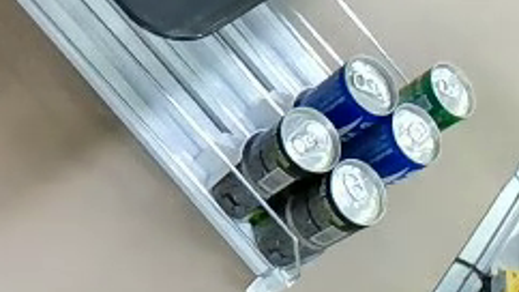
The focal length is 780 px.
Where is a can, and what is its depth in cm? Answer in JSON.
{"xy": [292, 153], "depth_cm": 54.5}
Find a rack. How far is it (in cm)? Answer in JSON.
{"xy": [191, 99], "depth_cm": 66.8}
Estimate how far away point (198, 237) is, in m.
0.636
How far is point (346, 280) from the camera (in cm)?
69.8
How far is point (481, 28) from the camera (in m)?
0.933
